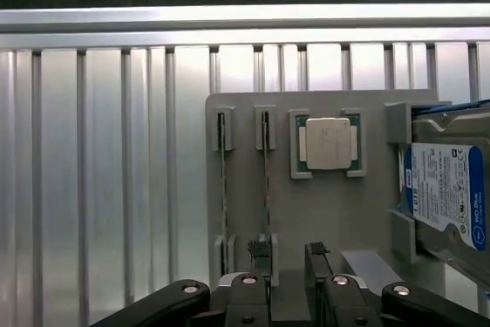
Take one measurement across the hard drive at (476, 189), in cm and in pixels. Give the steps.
Real size ~ 10.1 cm
Edges: (476, 105), (476, 282)
Size in the image = 282 - 105 = 177 px
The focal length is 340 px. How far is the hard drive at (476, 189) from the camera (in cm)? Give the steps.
Depth = focal length * real size / size in the image = 340 * 10.1 / 177 = 19.4 cm
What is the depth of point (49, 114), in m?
0.305
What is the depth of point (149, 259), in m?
0.303
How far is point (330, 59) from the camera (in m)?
0.314
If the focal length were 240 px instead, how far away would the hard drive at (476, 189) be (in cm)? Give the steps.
Depth = focal length * real size / size in the image = 240 * 10.1 / 177 = 13.7 cm
